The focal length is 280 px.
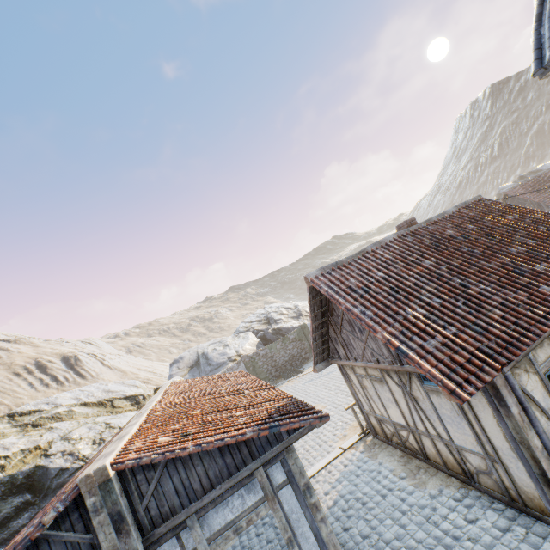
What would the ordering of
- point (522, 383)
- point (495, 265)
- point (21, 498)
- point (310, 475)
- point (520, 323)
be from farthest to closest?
point (21, 498) → point (310, 475) → point (495, 265) → point (520, 323) → point (522, 383)

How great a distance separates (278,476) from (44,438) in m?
16.2

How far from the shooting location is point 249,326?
35.4 meters

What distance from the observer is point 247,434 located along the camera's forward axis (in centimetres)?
541

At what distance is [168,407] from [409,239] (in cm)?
919

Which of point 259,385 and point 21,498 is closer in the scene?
point 259,385

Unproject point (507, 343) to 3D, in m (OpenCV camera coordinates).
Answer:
(4.32, 1.27, 5.11)

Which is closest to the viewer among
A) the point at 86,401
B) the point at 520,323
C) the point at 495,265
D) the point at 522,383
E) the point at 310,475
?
the point at 522,383

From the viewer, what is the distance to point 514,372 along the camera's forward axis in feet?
16.0

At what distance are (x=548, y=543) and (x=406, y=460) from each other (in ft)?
11.7

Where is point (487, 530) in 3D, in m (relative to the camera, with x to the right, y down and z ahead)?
(4.10, 4.93, 5.30)

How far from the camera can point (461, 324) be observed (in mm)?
5602

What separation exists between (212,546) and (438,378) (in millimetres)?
4988

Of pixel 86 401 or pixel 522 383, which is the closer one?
pixel 522 383

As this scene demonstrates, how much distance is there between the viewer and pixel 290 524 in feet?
17.5

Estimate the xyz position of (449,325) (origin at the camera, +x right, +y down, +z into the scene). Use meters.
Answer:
(3.57, 1.03, 5.64)

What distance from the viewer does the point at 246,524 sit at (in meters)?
5.14

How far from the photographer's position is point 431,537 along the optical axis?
5668 mm

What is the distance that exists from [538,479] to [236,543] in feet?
25.8

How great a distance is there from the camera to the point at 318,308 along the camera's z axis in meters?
8.33

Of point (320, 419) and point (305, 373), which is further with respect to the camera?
point (305, 373)

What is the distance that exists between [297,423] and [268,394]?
10.8ft

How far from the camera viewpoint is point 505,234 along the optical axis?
799cm
